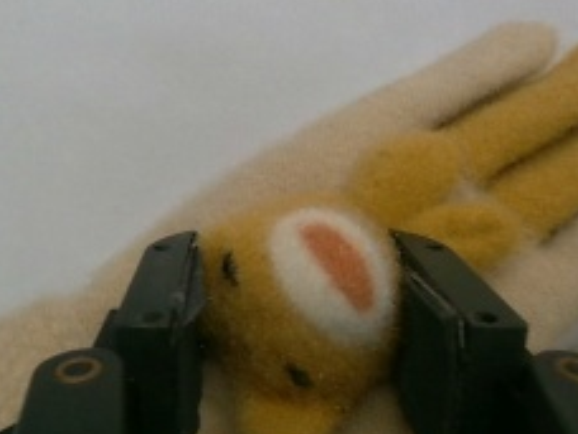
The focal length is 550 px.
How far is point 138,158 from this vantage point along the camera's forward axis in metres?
0.13

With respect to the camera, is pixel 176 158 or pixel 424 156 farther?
pixel 176 158

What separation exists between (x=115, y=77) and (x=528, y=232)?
0.352ft

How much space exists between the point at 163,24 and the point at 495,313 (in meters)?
0.12

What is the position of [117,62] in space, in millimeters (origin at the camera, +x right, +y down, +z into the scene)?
(-47, -42, 149)

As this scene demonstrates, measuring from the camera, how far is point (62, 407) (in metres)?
0.06

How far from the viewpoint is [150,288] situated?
8.1 cm

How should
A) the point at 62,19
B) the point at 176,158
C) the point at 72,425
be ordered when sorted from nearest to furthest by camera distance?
1. the point at 72,425
2. the point at 176,158
3. the point at 62,19

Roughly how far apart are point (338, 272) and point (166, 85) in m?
0.08

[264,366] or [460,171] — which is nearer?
[264,366]

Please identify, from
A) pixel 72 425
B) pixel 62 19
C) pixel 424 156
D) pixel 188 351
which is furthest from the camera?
pixel 62 19

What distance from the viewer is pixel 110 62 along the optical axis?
0.15 m

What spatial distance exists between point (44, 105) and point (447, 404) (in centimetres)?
11.9

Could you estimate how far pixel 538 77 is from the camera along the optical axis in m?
0.14

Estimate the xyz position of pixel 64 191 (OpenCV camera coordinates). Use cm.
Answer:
(-5.3, -0.6, 12.7)

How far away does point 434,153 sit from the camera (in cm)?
10.9

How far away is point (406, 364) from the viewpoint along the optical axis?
89mm

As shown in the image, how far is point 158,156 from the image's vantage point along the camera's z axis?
13.5 centimetres

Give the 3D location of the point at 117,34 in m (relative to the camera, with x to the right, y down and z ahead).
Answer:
(-0.048, -0.051, 0.154)

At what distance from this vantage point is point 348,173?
0.409 ft

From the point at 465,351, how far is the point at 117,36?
12.7cm

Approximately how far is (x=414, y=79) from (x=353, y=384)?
74 millimetres
